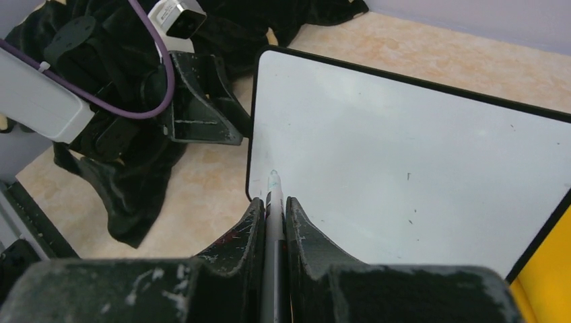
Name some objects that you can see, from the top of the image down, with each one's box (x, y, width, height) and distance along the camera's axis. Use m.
black cloth: [5, 0, 363, 248], 0.429 m
yellow plastic object: [510, 279, 27, 44], 0.289 m

